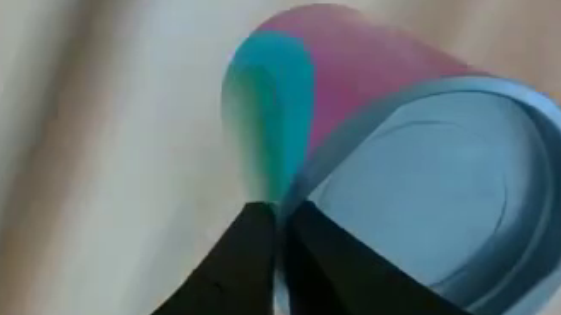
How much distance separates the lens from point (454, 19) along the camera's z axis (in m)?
0.249

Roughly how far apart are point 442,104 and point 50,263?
0.205 meters

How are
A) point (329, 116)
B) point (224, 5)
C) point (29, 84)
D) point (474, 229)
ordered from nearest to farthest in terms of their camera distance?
1. point (329, 116)
2. point (474, 229)
3. point (29, 84)
4. point (224, 5)

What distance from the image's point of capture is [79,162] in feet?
0.813

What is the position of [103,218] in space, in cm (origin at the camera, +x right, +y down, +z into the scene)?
(-8.4, 2.9, 25.4)

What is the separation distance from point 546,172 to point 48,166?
203 millimetres

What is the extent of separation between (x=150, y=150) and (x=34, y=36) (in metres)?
0.077

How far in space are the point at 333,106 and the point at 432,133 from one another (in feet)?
0.088

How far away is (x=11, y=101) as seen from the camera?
0.642 feet

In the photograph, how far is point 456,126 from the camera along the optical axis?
12.9 centimetres

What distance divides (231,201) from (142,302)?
66mm

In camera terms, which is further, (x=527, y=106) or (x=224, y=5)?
(x=224, y=5)

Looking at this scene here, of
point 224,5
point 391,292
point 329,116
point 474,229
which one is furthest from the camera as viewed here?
point 224,5

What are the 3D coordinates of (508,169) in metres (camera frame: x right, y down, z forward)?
(0.052, 0.003, 0.133)

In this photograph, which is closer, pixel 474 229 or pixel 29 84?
pixel 474 229

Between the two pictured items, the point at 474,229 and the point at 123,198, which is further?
the point at 123,198

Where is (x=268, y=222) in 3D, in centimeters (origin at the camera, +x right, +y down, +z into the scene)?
(-0.2, 1.1, 9.5)

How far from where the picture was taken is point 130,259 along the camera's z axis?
25.9 centimetres

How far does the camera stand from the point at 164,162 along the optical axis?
0.824 feet

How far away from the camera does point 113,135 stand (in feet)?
0.809

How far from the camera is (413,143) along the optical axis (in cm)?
12.9

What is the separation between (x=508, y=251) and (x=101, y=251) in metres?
0.185

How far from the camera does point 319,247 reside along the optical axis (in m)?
0.085
